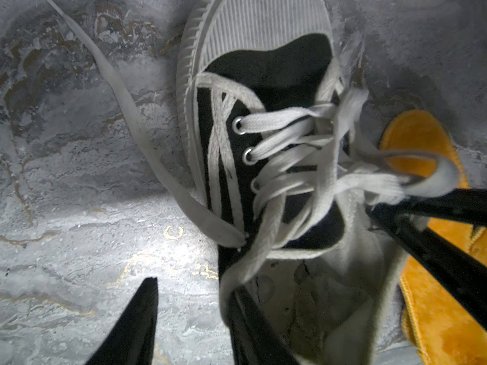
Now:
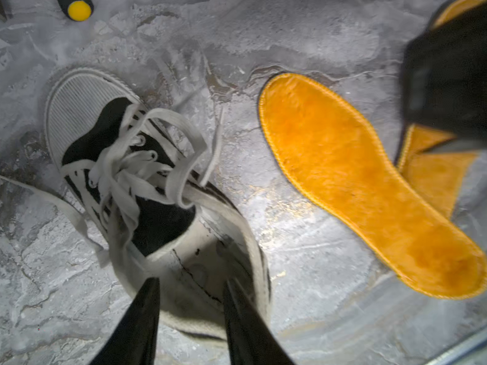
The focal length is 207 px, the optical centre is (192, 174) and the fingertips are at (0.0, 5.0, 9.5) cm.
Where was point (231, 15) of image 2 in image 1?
[408, 16]
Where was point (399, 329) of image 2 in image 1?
out of view
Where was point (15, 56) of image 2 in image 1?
out of view
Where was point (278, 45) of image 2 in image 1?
[430, 79]
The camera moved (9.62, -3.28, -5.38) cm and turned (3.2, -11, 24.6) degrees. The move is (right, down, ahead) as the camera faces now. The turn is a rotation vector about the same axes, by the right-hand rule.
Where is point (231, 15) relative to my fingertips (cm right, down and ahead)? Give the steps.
Match in image 1: (408, 16)
Lens distortion: small
Corrected for the turn = (408, 16) rotated by (-3.2, 11, -24.6) degrees = (386, -91)
Shift in x = 386 - 231 = 155 px
Pixels from centre = 386 - 192 = 194 px
Depth = (focal length * move right - pixels from centre * move ahead) / shift = (207 * 9.62 - 194 * (-5.38)) / 155 = (1991.34 - (-1043.72)) / 155 = 3035.06 / 155 = 19.6 cm
Right of the camera: about 3.7 cm
Down from the camera: about -14.1 cm
From the fingertips = (right, down, depth) - fingertips = (3.7, -14.1, 19.6) - (0.0, 5.0, 9.5) = (3.7, -19.1, 10.1) cm
Is that point where the fingertips would close? no
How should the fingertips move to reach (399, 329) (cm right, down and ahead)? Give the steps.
Match in image 1: out of view, so can't triangulate
Estimated depth: about 20.8 cm
Right of the camera: about 20.9 cm
Down from the camera: about 14.7 cm
From the fingertips = (right, down, depth) - fingertips = (20.9, 14.7, 20.8) - (0.0, 5.0, 9.5) = (20.9, 9.7, 11.3) cm
Is that point where the fingertips would close? no
